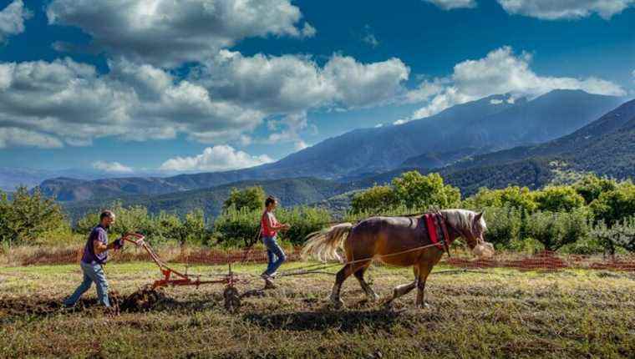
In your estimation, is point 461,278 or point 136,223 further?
point 136,223

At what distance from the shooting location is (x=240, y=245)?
27625 mm

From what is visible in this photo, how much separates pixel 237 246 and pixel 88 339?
20041 mm

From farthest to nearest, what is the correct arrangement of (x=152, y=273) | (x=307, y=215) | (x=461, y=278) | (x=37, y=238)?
(x=37, y=238) > (x=307, y=215) > (x=152, y=273) > (x=461, y=278)

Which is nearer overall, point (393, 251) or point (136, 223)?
point (393, 251)

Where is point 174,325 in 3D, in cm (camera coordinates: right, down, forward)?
(-274, 279, 821)

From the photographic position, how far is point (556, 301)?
888 cm

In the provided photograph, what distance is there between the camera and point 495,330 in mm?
7422

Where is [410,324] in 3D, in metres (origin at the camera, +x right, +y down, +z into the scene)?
(1.70, 2.65, 7.85)

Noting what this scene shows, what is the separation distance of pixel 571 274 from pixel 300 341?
10.6 meters

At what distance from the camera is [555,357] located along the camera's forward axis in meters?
6.43

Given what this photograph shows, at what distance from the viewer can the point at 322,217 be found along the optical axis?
27047 millimetres

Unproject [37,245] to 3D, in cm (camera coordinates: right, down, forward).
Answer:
(-1686, 395, 2583)

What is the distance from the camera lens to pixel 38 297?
10195mm

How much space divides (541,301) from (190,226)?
2666 centimetres

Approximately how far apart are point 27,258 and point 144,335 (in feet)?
58.2

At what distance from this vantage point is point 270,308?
30.1 feet

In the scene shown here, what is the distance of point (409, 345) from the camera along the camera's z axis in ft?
22.8

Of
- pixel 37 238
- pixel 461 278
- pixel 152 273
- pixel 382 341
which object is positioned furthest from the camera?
pixel 37 238

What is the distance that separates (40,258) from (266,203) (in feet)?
56.0

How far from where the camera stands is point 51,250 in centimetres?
2242

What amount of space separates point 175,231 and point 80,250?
9.33 metres
